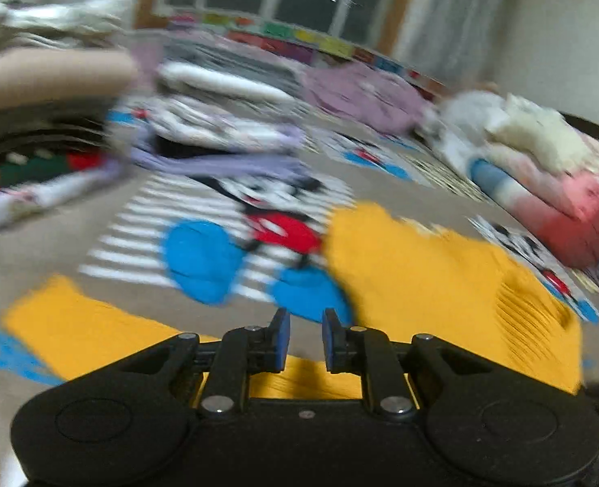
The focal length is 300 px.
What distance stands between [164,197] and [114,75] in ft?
0.53

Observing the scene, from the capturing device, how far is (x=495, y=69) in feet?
4.93

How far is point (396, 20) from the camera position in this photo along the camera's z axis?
1405 mm

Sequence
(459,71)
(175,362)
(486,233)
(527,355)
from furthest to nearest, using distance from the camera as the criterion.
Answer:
(459,71), (486,233), (527,355), (175,362)

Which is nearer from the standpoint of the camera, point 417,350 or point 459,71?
point 417,350

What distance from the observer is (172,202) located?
0.33 meters

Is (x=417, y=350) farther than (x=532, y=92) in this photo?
No

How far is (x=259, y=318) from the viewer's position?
8.92 inches

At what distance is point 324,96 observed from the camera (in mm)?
1306

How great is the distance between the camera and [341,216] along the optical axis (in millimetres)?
329

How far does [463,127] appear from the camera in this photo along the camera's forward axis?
40.92 inches

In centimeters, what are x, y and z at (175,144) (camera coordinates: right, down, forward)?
(-18.3, -14.6, 40.2)

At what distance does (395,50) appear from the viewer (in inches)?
58.93

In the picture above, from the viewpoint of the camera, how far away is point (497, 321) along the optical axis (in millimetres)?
287

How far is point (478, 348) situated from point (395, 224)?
179 mm

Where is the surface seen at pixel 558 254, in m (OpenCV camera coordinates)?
(0.710, 0.028, 0.600)

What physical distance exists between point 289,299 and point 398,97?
1464 mm

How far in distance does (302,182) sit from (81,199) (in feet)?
1.08

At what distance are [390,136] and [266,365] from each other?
135.6cm

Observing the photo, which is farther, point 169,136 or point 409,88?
point 409,88

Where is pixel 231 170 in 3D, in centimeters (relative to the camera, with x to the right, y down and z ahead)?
(-10.2, -11.0, 43.7)

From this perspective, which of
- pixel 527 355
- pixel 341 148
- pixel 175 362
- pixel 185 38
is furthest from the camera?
pixel 341 148

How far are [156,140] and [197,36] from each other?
1.24m
